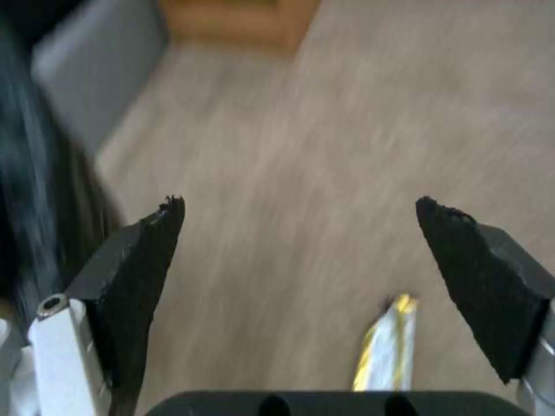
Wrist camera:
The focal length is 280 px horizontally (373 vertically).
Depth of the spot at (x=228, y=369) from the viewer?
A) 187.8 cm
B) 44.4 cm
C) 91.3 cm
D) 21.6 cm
B)
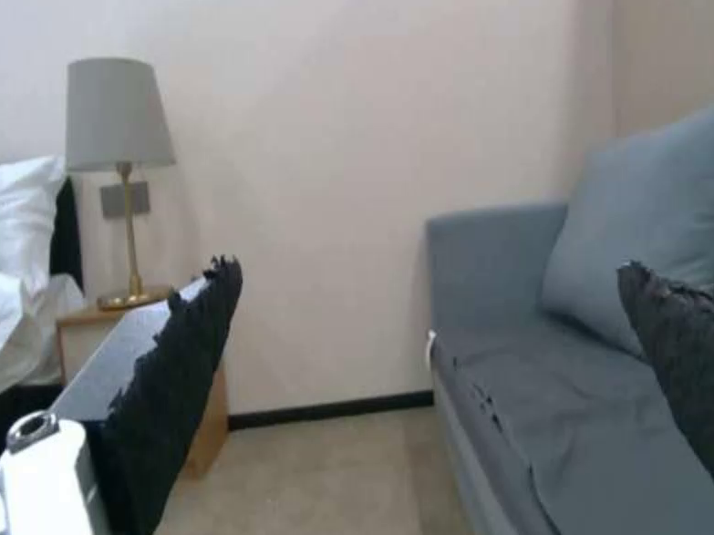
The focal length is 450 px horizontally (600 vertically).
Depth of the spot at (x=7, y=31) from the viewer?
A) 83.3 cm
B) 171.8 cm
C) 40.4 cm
B)
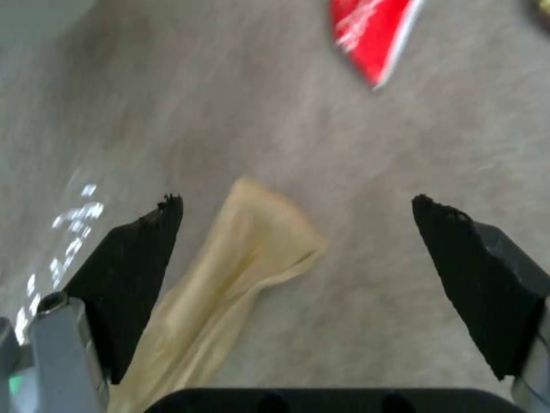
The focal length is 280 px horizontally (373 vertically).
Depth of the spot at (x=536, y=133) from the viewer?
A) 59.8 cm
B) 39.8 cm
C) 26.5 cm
C)
